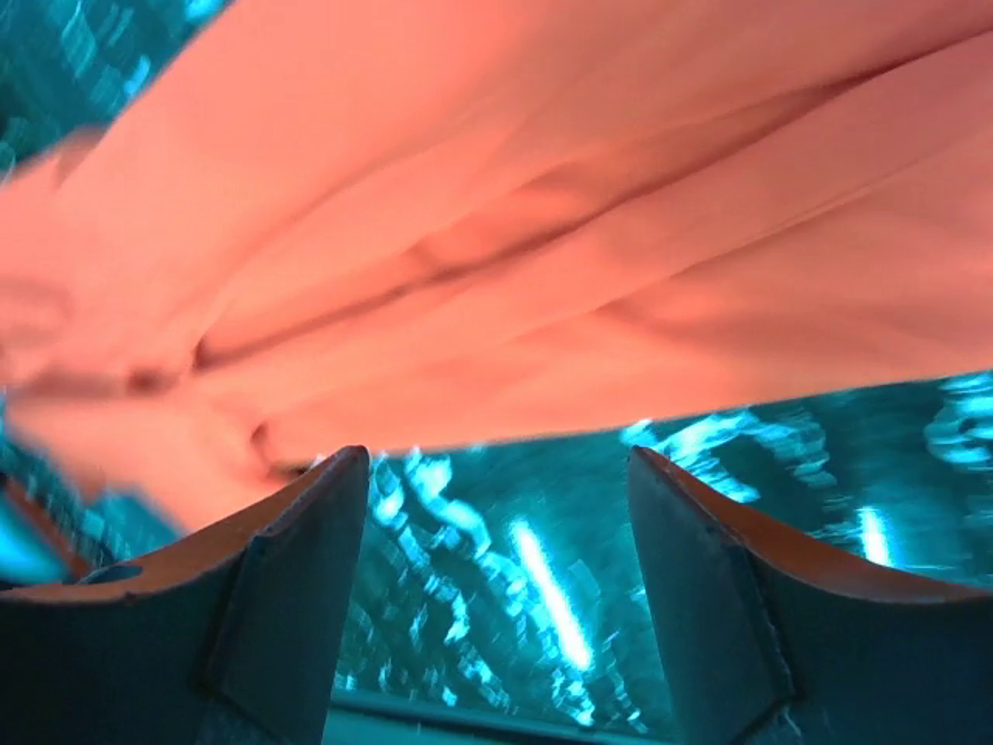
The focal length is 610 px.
Does the direction the gripper faces take it within 3.1 cm of the orange cloth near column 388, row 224? (Y/N)
N.
How far in front of the tool tip does the orange cloth sit along the gripper's axis, ignoring sideways offset?
10.9 cm.
